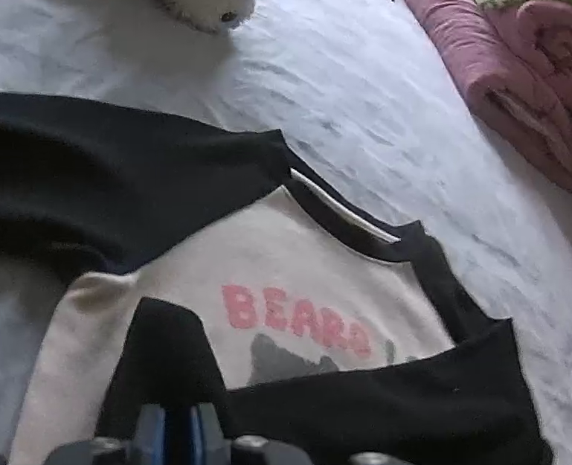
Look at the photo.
(1) Is the spot at (17,31) set back farther from the camera than the spot at (492,98)? Yes or no?
Solution: no
(2) Is the spot at (306,142) set back farther from the camera than the spot at (457,197)? Yes or no?
Solution: no
(3) Is the spot at (93,318) set back farther from the camera than the spot at (319,196)? Yes or no?
Solution: no
(4) what is distance of the spot at (275,97) to the camera
(Unit: m)
Solution: 0.506
(5) In three-dimensional space, how far apart are the spot at (306,142) and the spot at (319,196) (m)?
Solution: 0.082
(6) Find the real distance, not the image one, between the spot at (492,98) and the spot at (93,318). (Unit: m)
Solution: 0.950
